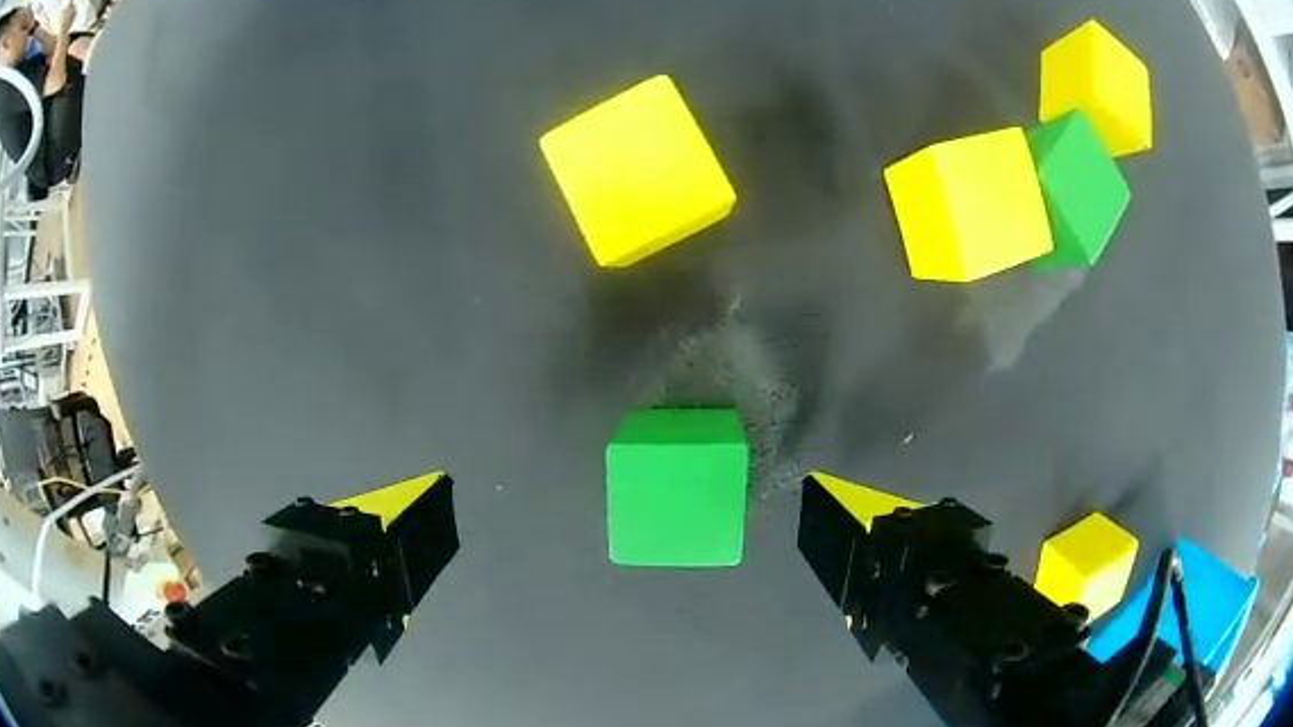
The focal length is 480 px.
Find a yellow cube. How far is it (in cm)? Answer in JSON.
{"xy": [637, 171], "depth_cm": 8.9}
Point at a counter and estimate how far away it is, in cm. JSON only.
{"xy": [357, 307], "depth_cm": 13.1}
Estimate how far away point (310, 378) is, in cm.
13.7
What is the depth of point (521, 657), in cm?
13.8
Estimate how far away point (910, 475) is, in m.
0.11
